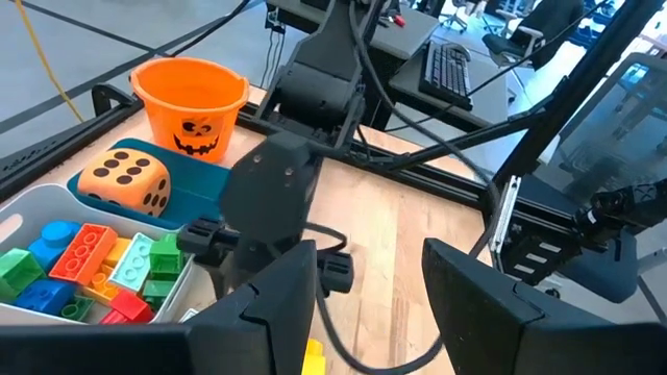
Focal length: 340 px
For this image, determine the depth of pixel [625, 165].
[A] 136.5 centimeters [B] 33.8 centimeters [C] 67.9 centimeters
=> A
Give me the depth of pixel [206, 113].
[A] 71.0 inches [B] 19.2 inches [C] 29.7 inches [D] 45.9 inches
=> B
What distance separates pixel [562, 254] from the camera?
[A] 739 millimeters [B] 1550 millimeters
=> A
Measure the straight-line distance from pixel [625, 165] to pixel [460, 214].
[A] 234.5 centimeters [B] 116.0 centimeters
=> B
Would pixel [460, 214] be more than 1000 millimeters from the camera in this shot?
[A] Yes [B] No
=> B
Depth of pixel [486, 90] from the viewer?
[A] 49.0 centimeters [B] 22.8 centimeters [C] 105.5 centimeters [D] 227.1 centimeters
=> C
